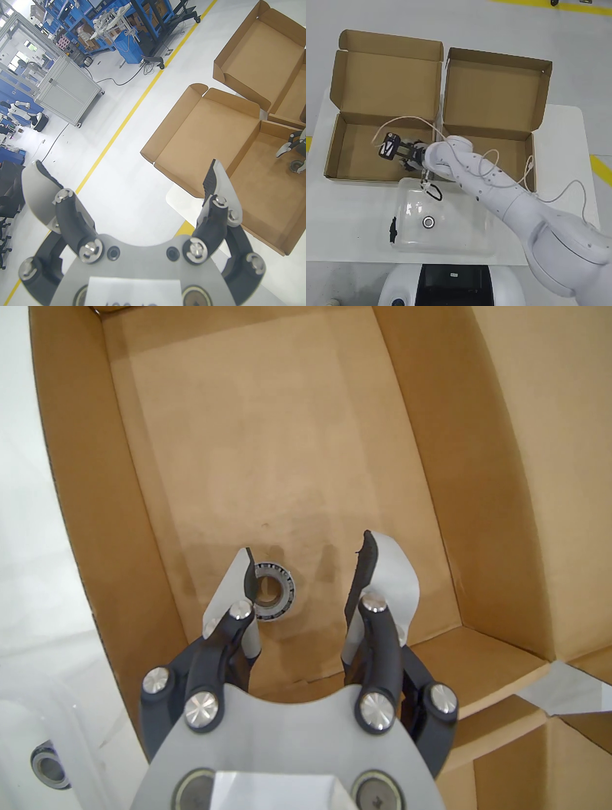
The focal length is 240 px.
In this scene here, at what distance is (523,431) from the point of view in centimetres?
10.5

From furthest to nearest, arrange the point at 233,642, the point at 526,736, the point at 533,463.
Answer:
1. the point at 526,736
2. the point at 533,463
3. the point at 233,642

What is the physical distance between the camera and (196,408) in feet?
0.484

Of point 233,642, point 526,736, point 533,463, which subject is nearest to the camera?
point 233,642

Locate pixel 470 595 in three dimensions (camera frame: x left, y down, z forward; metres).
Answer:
(-0.111, 0.026, 0.157)

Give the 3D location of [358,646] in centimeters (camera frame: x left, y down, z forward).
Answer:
(-1.8, 3.2, 8.4)

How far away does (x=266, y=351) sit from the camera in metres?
0.149

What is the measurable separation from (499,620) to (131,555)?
0.730ft

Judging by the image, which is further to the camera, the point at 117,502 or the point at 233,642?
the point at 117,502

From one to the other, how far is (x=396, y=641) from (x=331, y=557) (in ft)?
0.307

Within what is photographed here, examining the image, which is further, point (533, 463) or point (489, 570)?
point (489, 570)

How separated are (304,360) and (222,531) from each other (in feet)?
0.435

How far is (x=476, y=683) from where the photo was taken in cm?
12.2

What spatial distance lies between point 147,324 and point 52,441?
120 mm

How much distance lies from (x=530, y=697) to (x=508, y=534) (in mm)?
101

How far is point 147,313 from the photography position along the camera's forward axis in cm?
13.8

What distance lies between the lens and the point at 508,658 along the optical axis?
0.131 m

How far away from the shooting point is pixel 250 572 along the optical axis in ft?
0.358

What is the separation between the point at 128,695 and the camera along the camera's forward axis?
0.328 ft

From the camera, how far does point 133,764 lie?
16.0 centimetres

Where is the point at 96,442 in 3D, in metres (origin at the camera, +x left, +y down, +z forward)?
(0.118, -0.065, 0.119)

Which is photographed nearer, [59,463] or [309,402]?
[59,463]

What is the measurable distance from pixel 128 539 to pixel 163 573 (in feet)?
0.110
